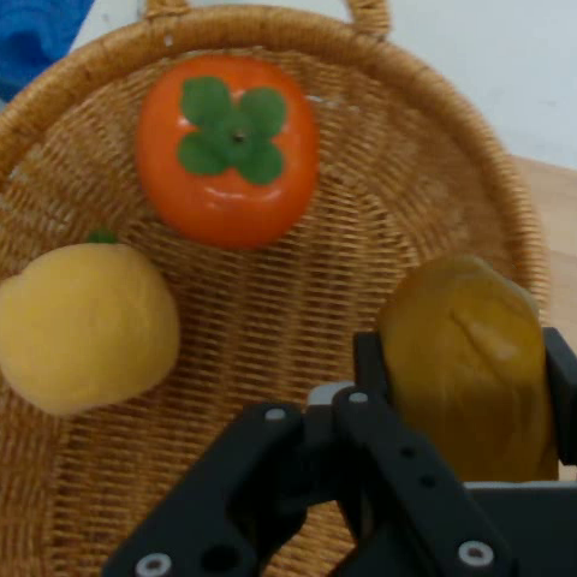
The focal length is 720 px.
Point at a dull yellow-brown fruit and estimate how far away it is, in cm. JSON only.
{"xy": [460, 331], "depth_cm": 17.3}
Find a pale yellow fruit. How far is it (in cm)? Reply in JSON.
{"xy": [83, 327], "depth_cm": 30.1}
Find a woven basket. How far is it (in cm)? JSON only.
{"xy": [420, 183], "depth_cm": 36.2}
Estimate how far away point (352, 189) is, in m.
0.383
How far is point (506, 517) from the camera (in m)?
0.112
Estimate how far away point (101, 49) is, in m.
0.338
